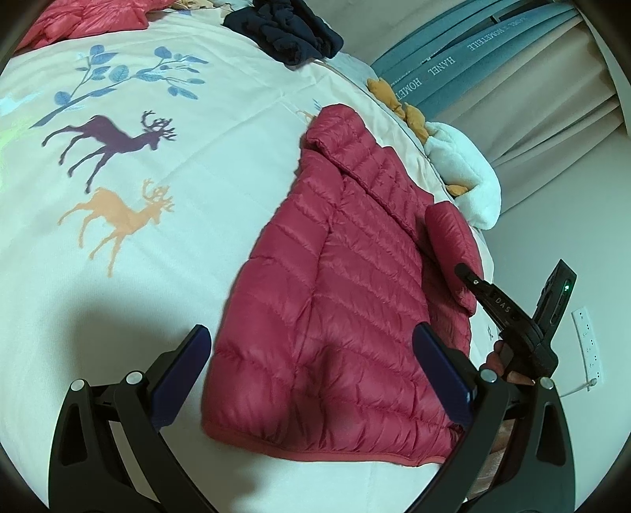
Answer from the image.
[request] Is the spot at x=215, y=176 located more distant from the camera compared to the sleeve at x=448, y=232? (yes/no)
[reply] No.
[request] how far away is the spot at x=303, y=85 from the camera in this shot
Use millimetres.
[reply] 462 millimetres.
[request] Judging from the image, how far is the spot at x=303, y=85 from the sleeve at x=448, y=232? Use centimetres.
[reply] 45.1 centimetres.
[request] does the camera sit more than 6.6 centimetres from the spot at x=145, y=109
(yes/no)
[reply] Yes.
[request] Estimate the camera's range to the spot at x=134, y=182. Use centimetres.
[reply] 12.8 centimetres.
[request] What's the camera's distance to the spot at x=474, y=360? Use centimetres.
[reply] 40.2 centimetres.
